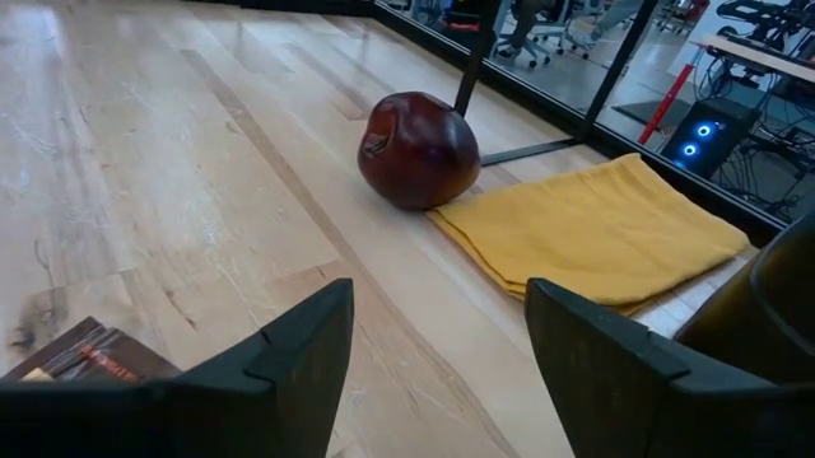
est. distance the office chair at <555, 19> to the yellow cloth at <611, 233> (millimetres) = 4182
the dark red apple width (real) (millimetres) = 72
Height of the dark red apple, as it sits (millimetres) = 63
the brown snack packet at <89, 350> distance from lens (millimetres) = 125
